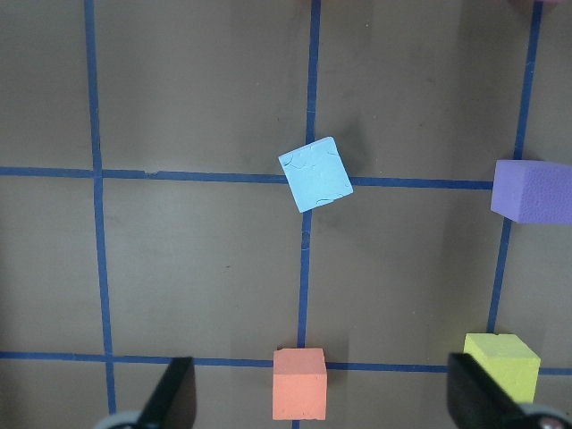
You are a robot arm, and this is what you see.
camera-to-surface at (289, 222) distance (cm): 49.2
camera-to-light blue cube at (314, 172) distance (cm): 41.9
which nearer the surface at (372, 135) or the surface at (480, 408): surface at (480, 408)
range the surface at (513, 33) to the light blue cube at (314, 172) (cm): 26.5
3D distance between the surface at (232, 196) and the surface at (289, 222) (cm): 7.3
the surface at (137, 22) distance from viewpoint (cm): 44.4
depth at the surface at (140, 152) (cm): 47.4
